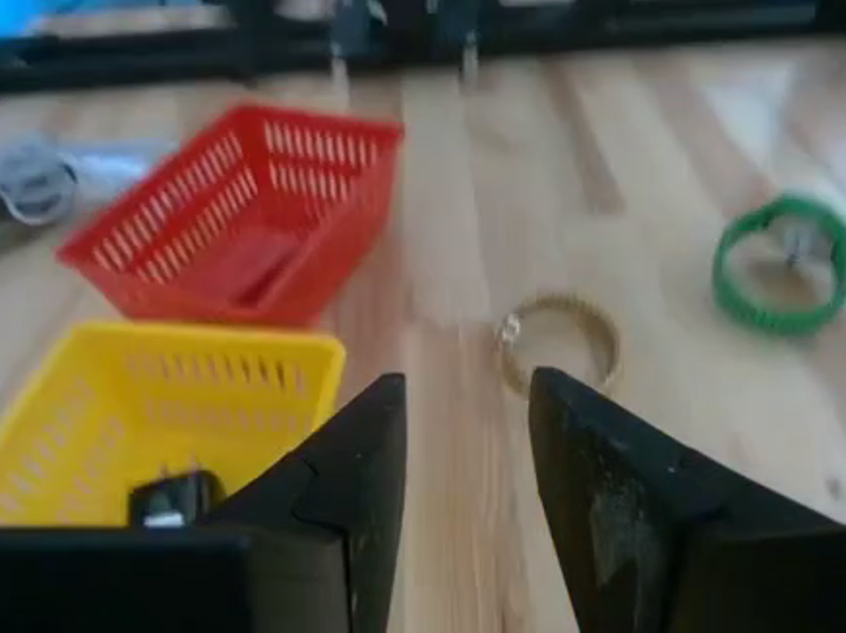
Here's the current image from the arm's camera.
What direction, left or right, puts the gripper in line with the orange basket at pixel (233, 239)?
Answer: left
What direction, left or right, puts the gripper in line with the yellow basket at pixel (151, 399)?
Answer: left
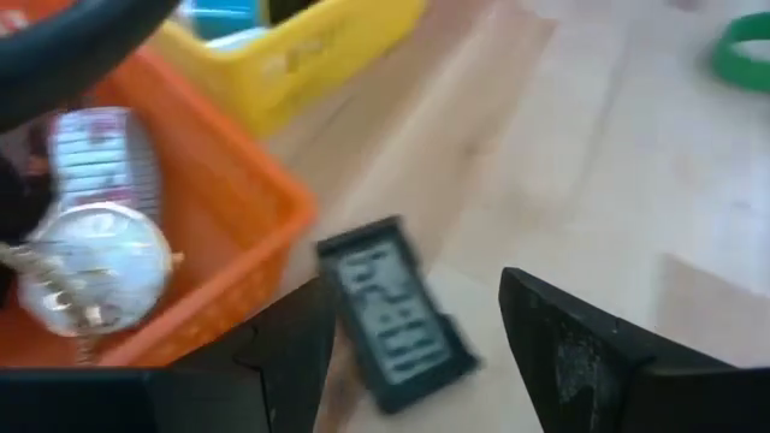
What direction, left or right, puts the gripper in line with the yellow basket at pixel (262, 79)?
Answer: left
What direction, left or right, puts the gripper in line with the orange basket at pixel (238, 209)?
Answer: left
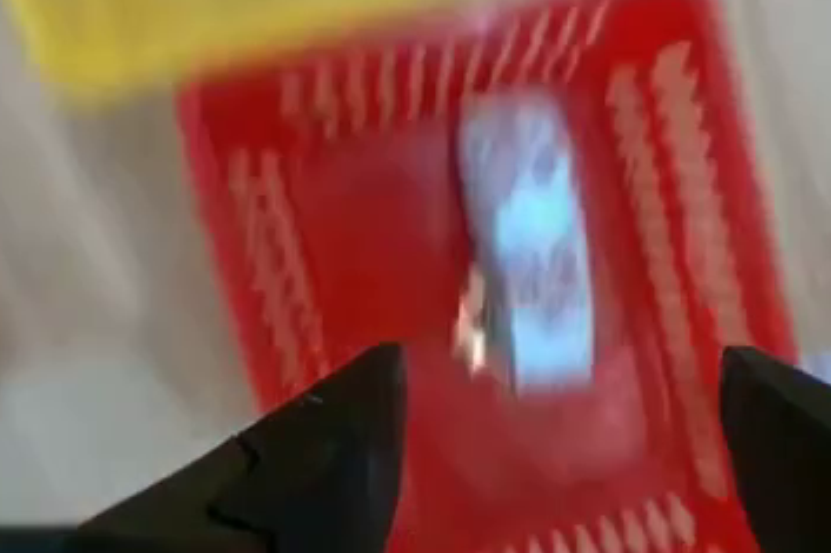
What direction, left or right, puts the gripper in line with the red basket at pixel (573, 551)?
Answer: right
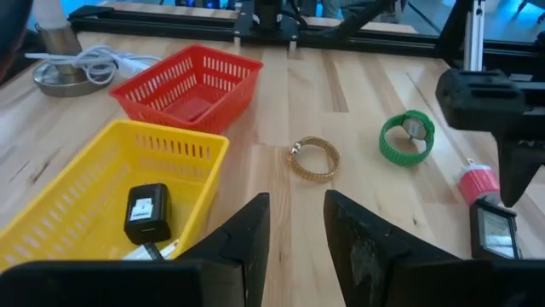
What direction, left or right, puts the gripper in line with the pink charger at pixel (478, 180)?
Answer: right
